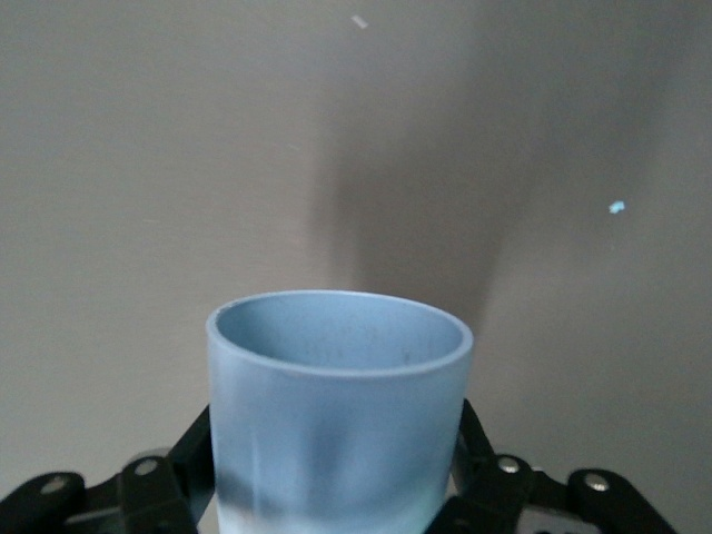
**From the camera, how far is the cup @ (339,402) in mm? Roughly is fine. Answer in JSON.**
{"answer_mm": 100}

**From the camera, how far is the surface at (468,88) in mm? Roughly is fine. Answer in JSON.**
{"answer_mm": 202}

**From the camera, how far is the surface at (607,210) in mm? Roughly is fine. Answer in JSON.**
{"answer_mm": 215}

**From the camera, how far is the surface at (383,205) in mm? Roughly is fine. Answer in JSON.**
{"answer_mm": 217}

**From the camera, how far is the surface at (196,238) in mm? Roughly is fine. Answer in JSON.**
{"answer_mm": 223}

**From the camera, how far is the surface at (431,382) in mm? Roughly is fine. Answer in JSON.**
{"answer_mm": 113}

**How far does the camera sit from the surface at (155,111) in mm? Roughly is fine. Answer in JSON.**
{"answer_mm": 207}

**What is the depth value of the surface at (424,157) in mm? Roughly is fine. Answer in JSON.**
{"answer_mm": 210}

